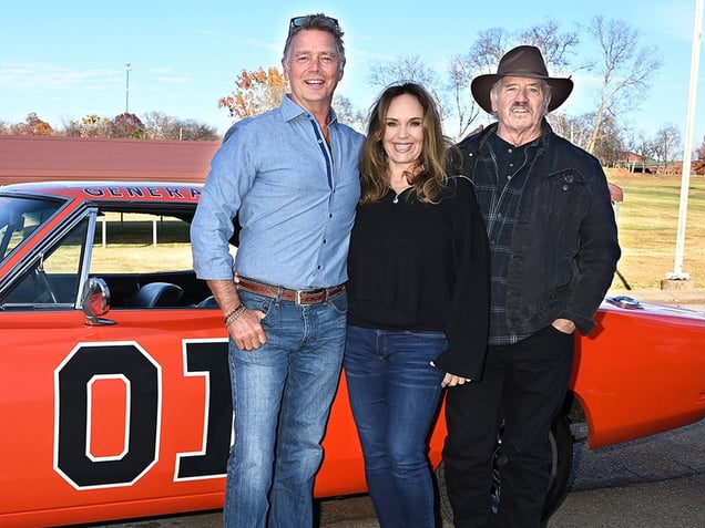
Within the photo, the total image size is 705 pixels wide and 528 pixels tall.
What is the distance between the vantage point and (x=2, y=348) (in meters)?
2.88

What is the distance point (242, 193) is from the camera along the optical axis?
2758mm

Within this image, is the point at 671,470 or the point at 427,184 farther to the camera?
the point at 671,470

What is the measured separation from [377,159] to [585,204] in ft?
2.67

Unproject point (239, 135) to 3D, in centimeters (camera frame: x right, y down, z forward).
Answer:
(-37, -42, 275)

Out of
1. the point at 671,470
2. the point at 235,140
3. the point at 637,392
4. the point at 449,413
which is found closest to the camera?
the point at 235,140

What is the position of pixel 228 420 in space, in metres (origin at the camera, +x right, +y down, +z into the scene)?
(-0.47, 0.59, 3.18)

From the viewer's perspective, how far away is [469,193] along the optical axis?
296 cm

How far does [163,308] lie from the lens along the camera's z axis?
3315 millimetres

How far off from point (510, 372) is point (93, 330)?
1.59 meters

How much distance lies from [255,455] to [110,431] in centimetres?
56

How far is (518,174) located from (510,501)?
1296 mm

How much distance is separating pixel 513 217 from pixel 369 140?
625mm

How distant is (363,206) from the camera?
9.66ft

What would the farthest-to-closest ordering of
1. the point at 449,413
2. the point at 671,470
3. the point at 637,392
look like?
1. the point at 671,470
2. the point at 637,392
3. the point at 449,413

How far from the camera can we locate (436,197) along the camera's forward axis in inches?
114

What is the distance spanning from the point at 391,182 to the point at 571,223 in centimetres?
71

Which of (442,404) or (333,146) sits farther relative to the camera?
(442,404)

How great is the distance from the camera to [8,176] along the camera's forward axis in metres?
23.0

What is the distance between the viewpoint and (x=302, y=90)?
2813 millimetres

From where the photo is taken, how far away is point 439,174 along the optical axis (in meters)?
2.89

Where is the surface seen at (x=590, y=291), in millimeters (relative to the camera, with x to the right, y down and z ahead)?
(880, 103, 3174)

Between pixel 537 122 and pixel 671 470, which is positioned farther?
pixel 671 470
